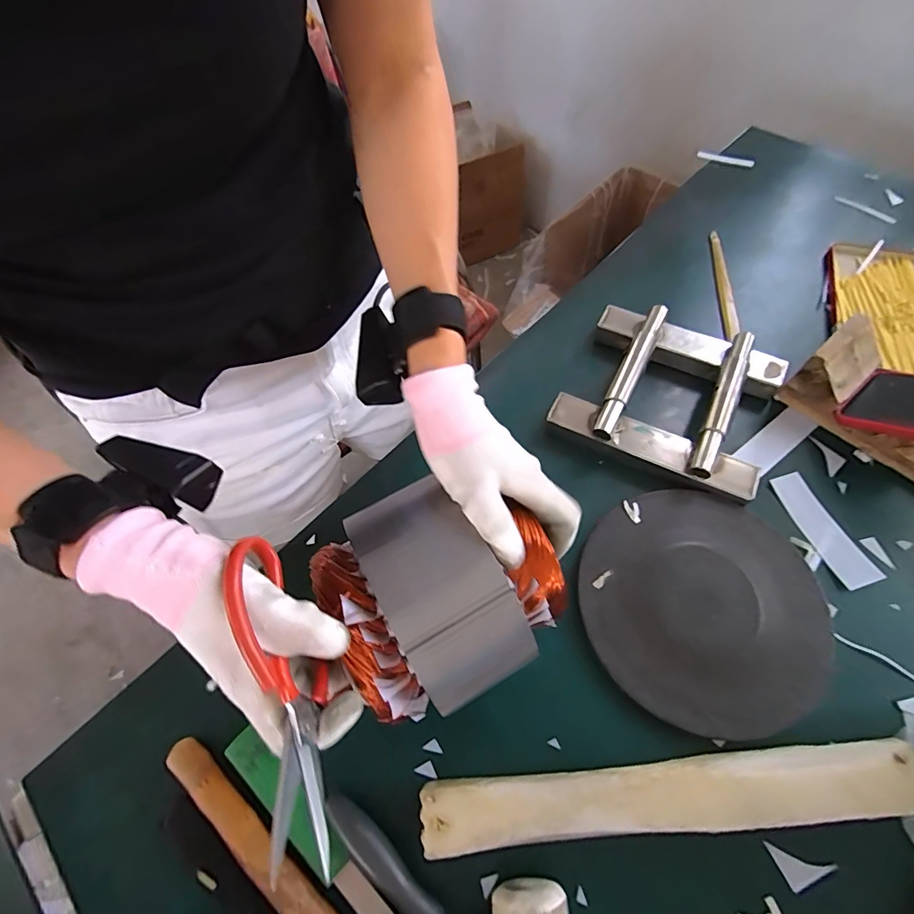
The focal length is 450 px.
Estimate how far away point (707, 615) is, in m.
0.379
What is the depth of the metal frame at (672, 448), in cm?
46.7
